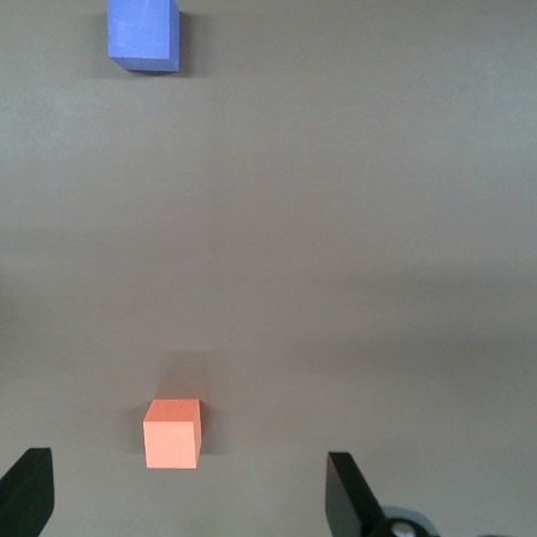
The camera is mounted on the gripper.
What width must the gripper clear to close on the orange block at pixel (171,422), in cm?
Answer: 6.7 cm
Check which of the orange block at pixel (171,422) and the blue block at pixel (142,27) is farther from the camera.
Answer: the orange block
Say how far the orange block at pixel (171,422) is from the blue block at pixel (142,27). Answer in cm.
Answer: 42.3 cm
